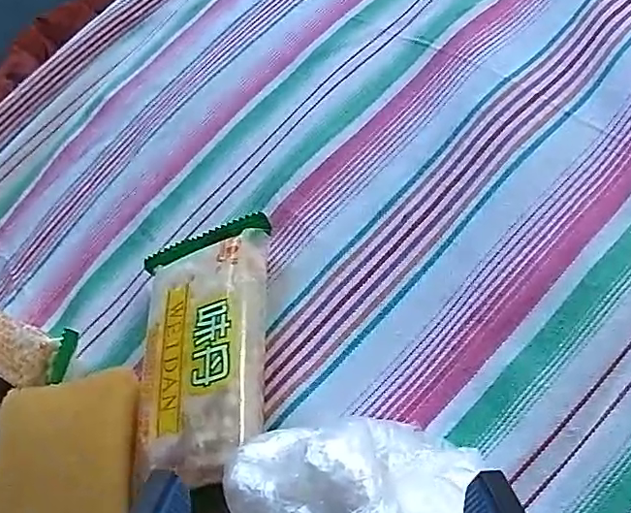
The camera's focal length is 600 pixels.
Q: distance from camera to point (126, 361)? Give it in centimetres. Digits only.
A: 24.5
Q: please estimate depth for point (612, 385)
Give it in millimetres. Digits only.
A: 152
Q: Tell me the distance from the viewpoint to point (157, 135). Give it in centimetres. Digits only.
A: 31.5
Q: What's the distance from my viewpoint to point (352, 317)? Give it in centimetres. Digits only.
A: 20.6
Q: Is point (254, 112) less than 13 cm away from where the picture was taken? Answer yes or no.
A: No.
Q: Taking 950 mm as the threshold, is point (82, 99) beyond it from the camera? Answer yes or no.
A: No.
